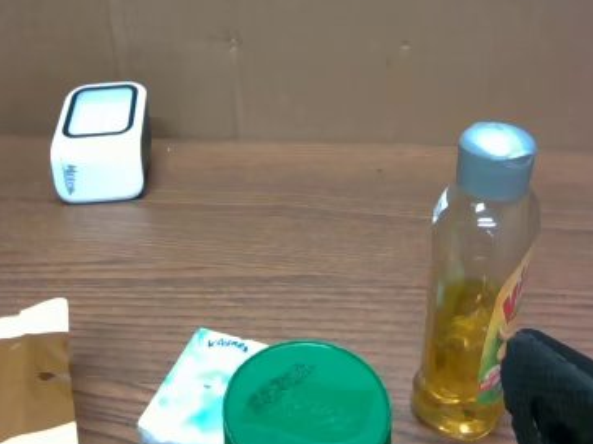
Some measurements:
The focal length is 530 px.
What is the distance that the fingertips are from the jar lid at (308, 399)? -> It's 13.0 cm.
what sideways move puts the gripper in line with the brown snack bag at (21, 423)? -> Roughly 9.9 cm left.
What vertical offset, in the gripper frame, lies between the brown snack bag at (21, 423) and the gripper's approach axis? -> The brown snack bag at (21, 423) is 12.5 cm down.
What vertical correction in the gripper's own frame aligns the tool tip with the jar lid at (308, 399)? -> The up/down offset of the jar lid at (308, 399) from the tool axis, in the gripper frame, is 10.1 cm down.
